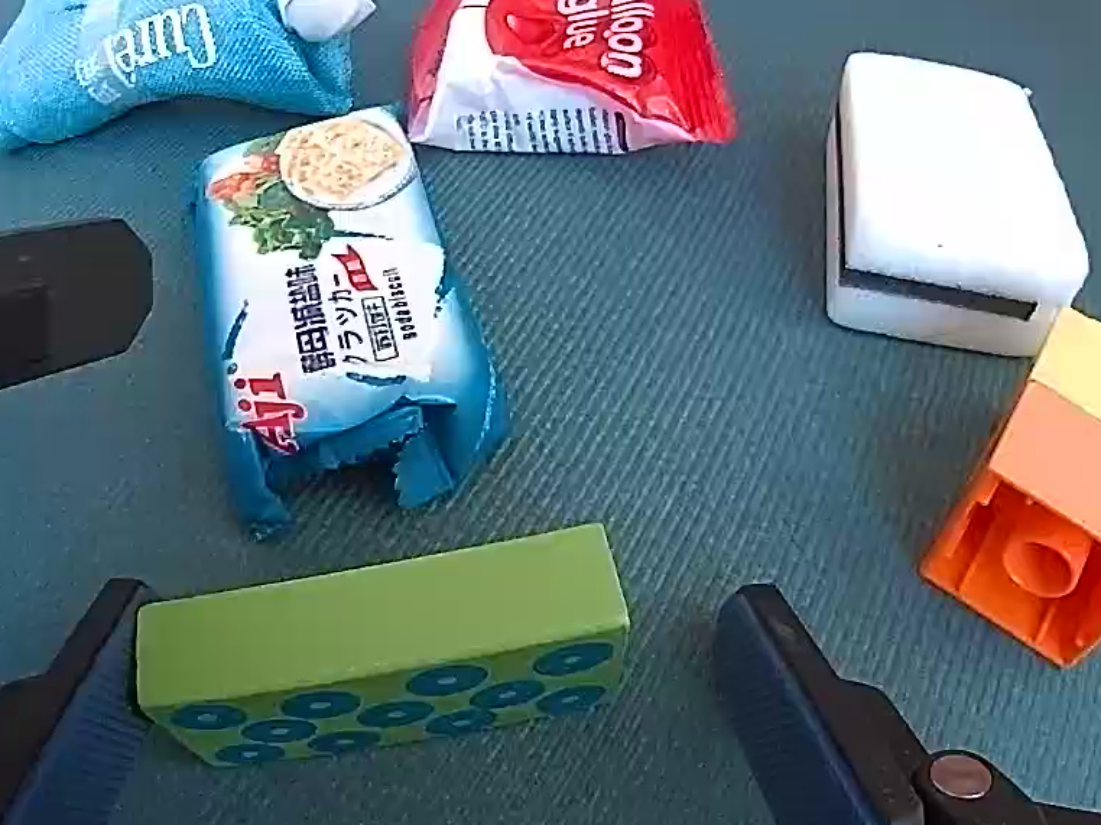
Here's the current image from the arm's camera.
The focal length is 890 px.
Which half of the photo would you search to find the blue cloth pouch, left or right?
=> Left
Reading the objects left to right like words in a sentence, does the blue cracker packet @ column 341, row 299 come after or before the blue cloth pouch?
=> After
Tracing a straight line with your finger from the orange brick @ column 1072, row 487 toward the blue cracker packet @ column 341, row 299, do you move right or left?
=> Left
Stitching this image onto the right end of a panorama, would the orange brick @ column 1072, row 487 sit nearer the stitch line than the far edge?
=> No
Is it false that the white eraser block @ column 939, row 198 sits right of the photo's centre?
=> No
